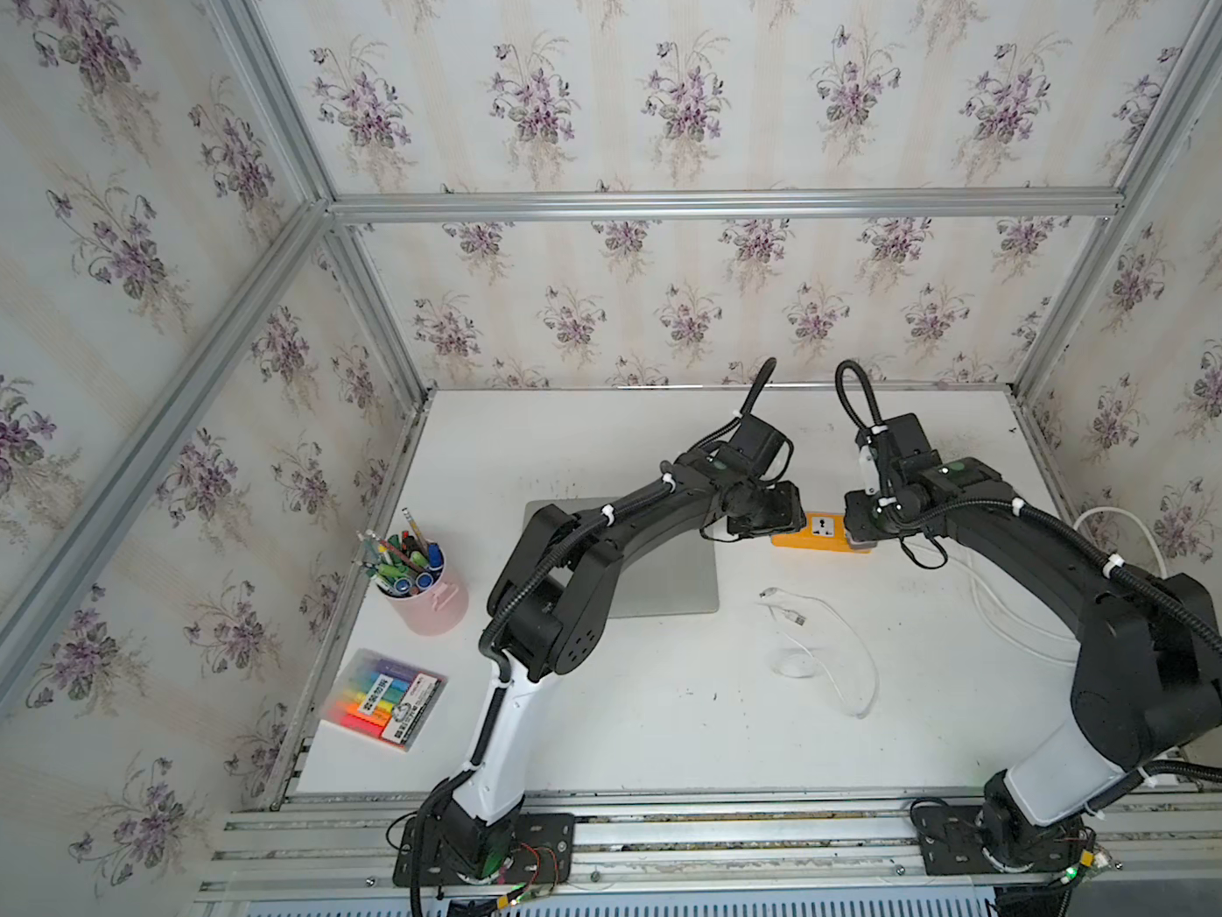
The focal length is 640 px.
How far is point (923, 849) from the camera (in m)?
0.736
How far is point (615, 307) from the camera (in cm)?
112.5
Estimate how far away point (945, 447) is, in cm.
113.2
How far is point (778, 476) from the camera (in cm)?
82.6
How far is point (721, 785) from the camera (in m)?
0.784
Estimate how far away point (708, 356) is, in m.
1.210
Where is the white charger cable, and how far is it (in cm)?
(804, 619), 92.3 cm
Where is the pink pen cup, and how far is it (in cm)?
(410, 570), 83.8 cm
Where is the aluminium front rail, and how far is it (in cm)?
(628, 843), 75.3 cm
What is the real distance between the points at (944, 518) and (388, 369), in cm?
98.8
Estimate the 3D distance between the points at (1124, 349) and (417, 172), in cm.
110.7
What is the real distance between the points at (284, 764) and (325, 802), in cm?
9.3
